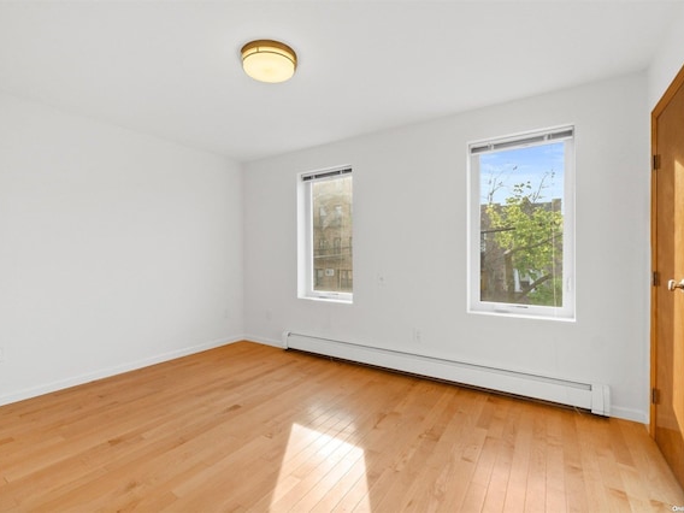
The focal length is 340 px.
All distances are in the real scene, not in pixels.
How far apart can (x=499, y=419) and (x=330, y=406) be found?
1270 mm

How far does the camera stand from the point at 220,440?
225 centimetres

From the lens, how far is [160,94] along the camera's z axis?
2.77 m

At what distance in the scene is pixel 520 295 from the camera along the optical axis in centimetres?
308

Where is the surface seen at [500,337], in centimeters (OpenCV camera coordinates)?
(138, 71, 303)

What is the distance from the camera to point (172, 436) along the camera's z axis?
229 centimetres

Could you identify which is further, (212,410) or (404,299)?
(404,299)

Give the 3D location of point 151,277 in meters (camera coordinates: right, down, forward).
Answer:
(-2.18, 0.24, 3.80)

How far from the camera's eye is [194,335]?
4.25 meters

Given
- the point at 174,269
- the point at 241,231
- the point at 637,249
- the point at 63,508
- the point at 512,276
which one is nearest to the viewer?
the point at 63,508

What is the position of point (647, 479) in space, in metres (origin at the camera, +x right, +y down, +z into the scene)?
(1.63, 1.19, 1.89)

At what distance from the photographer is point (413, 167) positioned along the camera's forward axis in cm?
346

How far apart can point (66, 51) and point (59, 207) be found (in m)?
1.50

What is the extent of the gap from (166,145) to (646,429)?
5053mm

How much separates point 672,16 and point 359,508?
122 inches

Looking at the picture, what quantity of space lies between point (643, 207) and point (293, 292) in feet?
11.3

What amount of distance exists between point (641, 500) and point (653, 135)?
7.14 ft

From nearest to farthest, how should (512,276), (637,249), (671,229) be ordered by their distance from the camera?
(671,229) < (637,249) < (512,276)

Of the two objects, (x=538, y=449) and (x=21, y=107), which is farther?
(x=21, y=107)

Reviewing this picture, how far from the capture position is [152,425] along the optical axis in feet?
7.96

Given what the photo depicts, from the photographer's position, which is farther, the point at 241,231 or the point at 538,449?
the point at 241,231

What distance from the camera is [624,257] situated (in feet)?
8.42

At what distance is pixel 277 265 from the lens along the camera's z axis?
4522 mm
